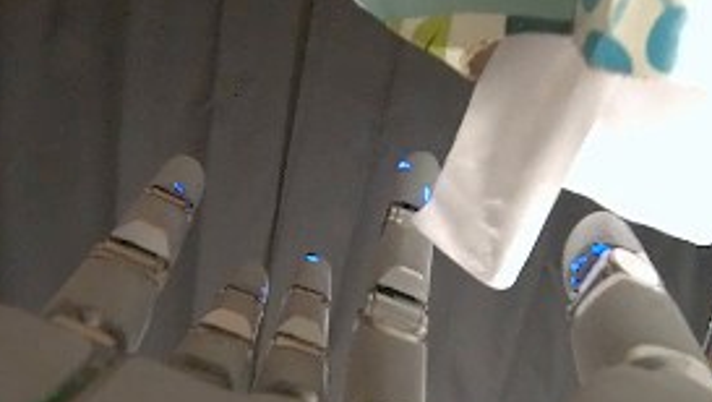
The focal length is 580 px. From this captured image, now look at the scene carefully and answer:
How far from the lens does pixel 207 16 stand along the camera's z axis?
62.1cm

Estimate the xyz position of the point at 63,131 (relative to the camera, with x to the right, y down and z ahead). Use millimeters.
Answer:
(-286, -60, 598)

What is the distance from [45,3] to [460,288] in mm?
555

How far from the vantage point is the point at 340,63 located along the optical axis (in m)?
0.673

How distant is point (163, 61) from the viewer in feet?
2.017

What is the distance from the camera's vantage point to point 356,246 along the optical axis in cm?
72.5

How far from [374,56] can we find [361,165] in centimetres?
11.7

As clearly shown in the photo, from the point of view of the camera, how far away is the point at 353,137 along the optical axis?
69.5cm

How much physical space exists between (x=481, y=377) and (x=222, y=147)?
0.471 metres

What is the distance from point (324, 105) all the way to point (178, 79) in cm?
15.8

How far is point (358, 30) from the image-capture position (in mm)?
673

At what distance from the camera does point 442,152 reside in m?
0.736

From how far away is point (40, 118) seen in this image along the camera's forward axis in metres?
0.590

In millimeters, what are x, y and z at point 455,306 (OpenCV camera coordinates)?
(139, 136, 788)

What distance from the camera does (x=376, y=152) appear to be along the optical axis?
708 millimetres

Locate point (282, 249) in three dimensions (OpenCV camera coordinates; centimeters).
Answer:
(-8.4, 5.5, 69.4)
